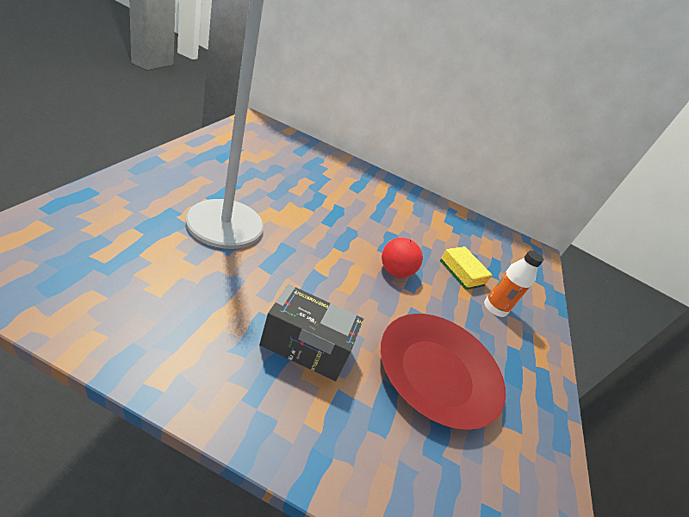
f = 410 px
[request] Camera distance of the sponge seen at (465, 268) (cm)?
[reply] 82.5 cm.
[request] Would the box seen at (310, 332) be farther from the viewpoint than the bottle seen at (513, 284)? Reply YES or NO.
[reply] NO
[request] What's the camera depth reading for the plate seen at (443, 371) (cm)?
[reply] Looks like 64.0 cm.
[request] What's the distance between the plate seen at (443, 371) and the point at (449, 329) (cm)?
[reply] Just about 8.4 cm.
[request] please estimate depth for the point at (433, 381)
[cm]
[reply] Estimated at 62.0 cm.
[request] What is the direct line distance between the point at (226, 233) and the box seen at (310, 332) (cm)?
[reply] Somewhere around 28.7 cm.
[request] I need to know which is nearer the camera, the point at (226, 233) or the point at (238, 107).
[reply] The point at (238, 107) is closer to the camera.
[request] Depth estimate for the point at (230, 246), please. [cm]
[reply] Looks like 70.5 cm.
